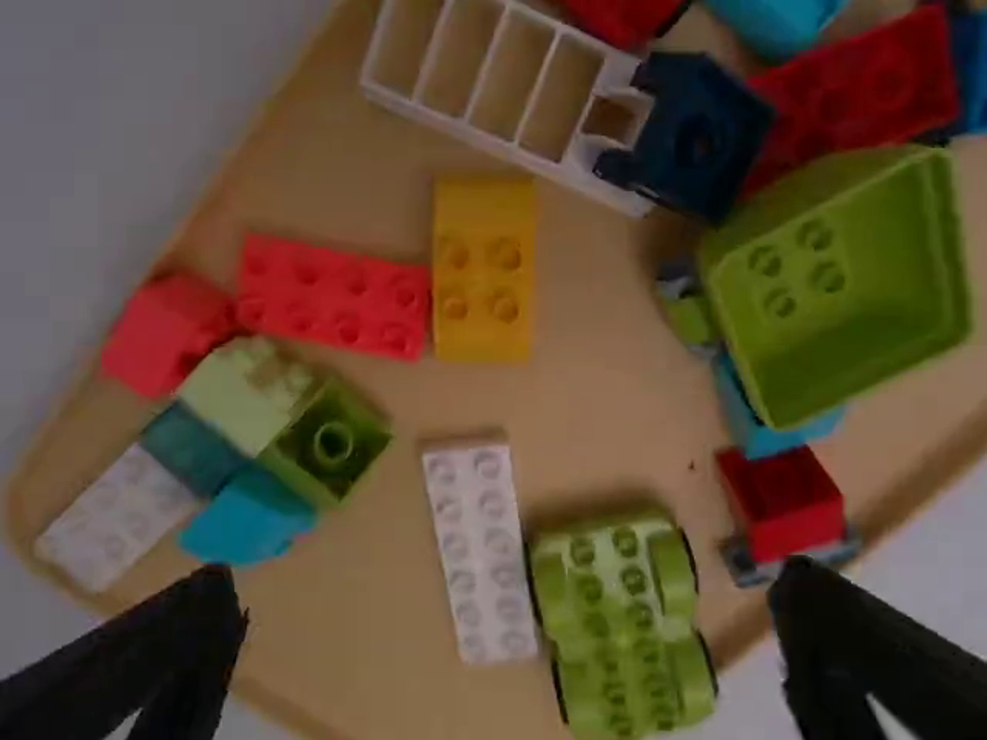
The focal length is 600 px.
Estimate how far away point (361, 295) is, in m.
0.20
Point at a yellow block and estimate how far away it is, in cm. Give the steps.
Position in the image: (483, 270)
Endpoints: (480, 361), (484, 175)
Span in the image = √((484 - 480)² + (361 - 175)²) = 186 px
Real span ≈ 6.0 cm
Distance = focal length × real span / span in the image = 600 × 6.0 / 186 = 19.4 cm
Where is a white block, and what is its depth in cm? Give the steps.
Position in the image: (480, 554)
Endpoints: (441, 559), (522, 547)
Span in the image = √((522 - 441)² + (559 - 547)²) = 82 px
Real span ≈ 3.2 cm
Distance = focal length × real span / span in the image = 600 × 3.2 / 82 = 23.4 cm
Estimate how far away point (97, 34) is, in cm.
18.9
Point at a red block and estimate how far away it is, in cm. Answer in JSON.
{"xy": [335, 295], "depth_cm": 20.0}
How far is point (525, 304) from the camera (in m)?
0.19
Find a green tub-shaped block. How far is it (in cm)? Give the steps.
Position in the image: (833, 285)
Endpoints: (793, 173), (897, 374)
Span in the image = √((897 - 793)² + (374 - 173)²) = 226 px
Real span ≈ 6.8 cm
Distance = focal length × real span / span in the image = 600 × 6.8 / 226 = 18.1 cm
